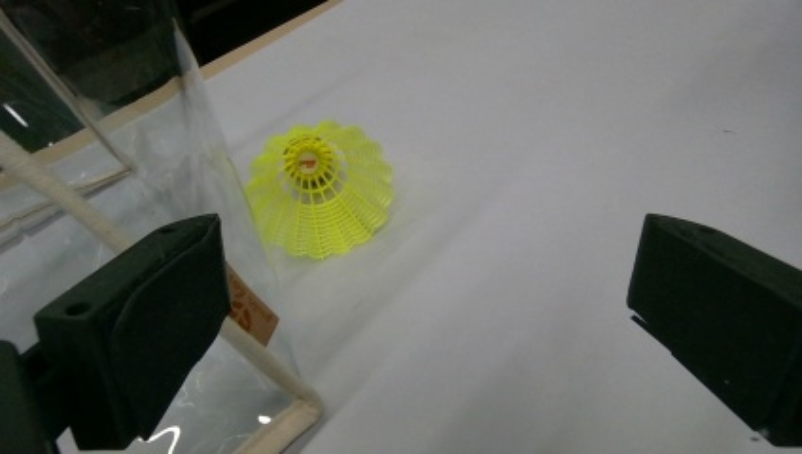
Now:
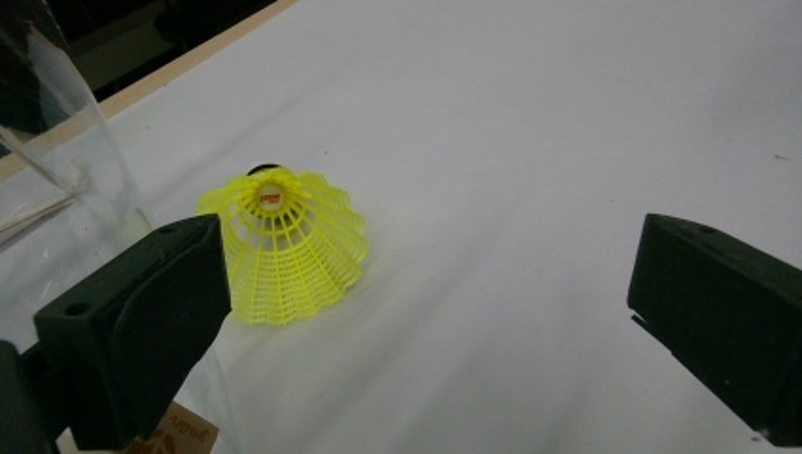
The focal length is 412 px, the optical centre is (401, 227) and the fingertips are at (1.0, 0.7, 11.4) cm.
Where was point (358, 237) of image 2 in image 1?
[386, 185]
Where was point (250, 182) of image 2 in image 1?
[291, 149]
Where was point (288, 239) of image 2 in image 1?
[323, 196]
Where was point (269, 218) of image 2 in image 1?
[306, 180]
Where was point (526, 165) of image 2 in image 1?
[524, 140]
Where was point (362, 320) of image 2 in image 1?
[387, 254]
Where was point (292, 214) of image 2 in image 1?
[325, 177]
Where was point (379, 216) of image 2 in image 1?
[403, 174]
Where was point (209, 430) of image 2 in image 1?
[272, 316]
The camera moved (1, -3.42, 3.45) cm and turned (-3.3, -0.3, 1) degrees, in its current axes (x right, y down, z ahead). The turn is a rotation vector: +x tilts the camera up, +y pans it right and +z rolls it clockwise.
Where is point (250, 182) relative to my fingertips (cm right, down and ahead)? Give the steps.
Match in image 1: (291, 149)
Lens distortion: small
Without the rotation = (291, 149) rotated by (3.3, 0.3, -1) degrees = (290, 126)
Shift in y = 126 - 182 = -56 px
Pixels from centre = 126 - 227 = -101 px
Depth = (focal length × move down - pixels from centre × move ahead) / shift = (412 × (-3.42) - (-101) × 3.45) / (-56) = (-1409.04 - (-348.45)) / (-56) = -1060.59 / (-56) = 18.9 cm
Right of the camera = (x - centre x) × depth / focal length = (250 - 401) × 18.9 / 412 = -6.9 cm
Down from the camera = (y - centre y) × depth / focal length = (182 - 227) × 18.9 / 412 = -2.1 cm
From the fingertips = (right, down, depth) - fingertips = (-6.9, -2.1, 18.9) - (1.0, 0.7, 11.4) = (-7.9, -2.8, 7.5) cm
Between the fingers? no
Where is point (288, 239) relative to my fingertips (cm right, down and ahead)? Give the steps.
Match in image 1: (323, 196)
Lens distortion: small
Without the rotation = (323, 196) rotated by (3.3, 0.3, -1) degrees = (324, 173)
Shift in y = 173 - 239 = -66 px
Pixels from centre = 173 - 227 = -54 px
Depth = (focal length × move down - pixels from centre × move ahead) / shift = (412 × (-3.42) - (-54) × 3.45) / (-66) = (-1409.04 - (-186.3)) / (-66) = -1222.74 / (-66) = 18.5 cm
Right of the camera = (x - centre x) × depth / focal length = (288 - 401) × 18.5 / 412 = -5.1 cm
Down from the camera = (y - centre y) × depth / focal length = (239 - 227) × 18.5 / 412 = 0.5 cm
From the fingertips = (right, down, depth) - fingertips = (-5.1, 0.5, 18.5) - (1.0, 0.7, 11.4) = (-6.1, -0.2, 7.1) cm
Between the fingers? no
